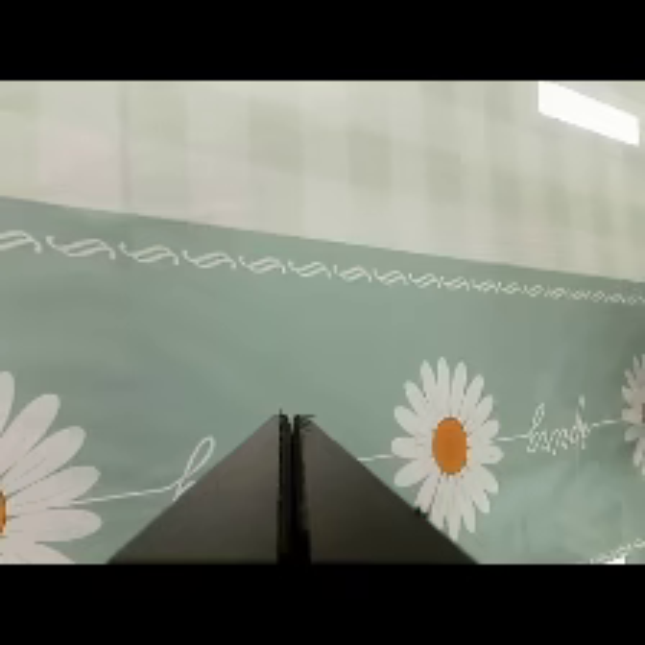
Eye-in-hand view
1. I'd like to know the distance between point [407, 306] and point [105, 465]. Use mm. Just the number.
230
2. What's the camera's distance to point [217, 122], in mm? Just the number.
374
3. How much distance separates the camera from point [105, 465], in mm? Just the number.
314
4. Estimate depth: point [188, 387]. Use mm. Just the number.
346
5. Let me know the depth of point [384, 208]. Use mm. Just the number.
455
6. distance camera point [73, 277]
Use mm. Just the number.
314
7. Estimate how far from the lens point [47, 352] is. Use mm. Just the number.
302
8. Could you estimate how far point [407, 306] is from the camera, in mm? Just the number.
460
